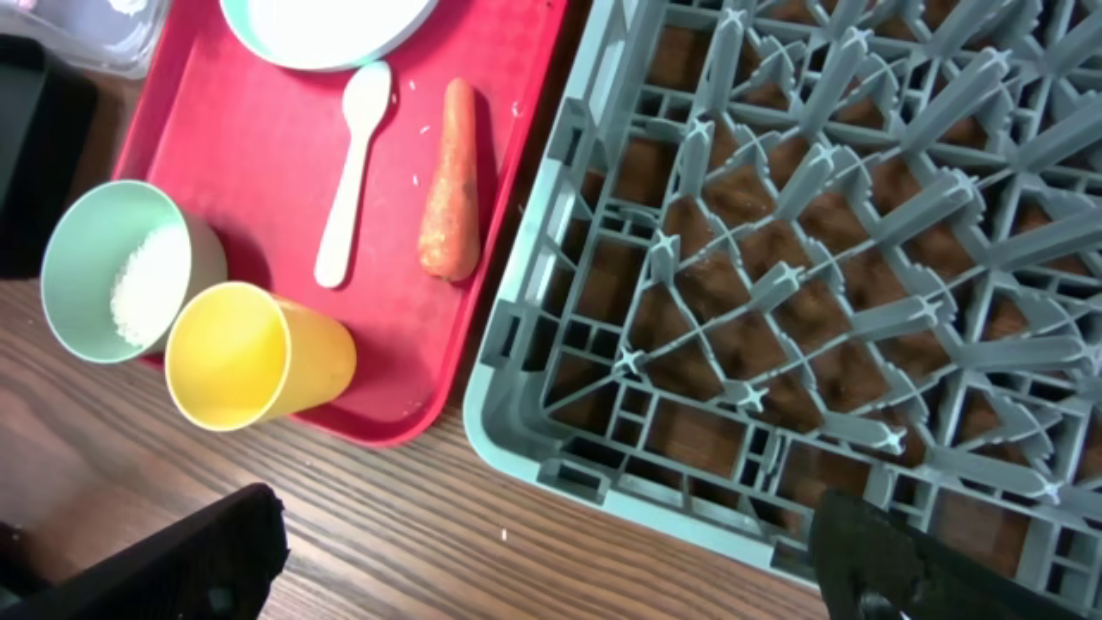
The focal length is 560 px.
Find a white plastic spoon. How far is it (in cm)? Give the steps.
Pixel: (369, 85)
Opposite edges: (320, 283), (375, 63)
Size in pixels = √((375 - 320)² + (283 - 63)²) = 227 px
Actual size ≈ 15.3 cm
Depth = focal length × actual size / size in pixels = 560 × 15.3 / 227 = 37.7 cm
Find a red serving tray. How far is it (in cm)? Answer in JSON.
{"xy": [238, 131], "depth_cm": 40.3}
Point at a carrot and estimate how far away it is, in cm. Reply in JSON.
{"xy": [450, 247], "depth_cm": 32.1}
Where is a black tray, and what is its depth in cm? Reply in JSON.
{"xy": [47, 95], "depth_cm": 40.3}
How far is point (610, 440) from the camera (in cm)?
30.8
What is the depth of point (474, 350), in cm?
34.2
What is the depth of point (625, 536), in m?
0.32
